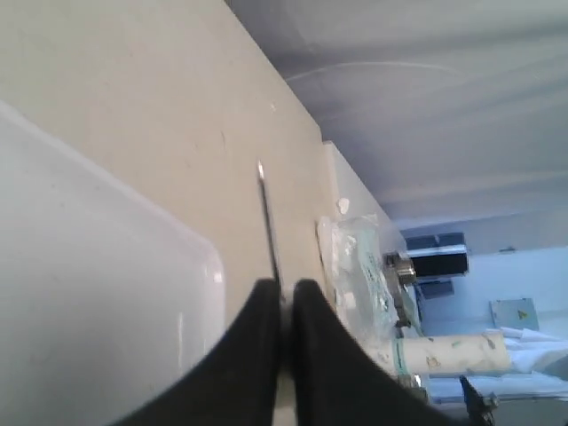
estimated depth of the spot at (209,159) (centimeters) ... 39.7
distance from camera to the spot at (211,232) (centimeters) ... 37.3
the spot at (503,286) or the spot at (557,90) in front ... spot at (557,90)
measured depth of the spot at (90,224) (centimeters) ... 24.0
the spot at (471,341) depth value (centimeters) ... 78.5
